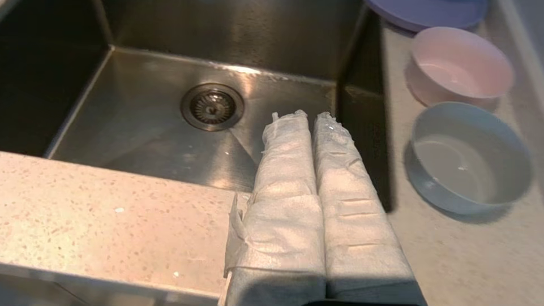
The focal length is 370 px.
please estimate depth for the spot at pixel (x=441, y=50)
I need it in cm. around 49.1cm
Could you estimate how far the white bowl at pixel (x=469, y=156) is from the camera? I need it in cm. around 40.9cm
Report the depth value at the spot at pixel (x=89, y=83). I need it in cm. around 71.3cm
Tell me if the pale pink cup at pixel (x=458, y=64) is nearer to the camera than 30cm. no
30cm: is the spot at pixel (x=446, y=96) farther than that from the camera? yes
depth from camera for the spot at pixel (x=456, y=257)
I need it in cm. around 34.3cm
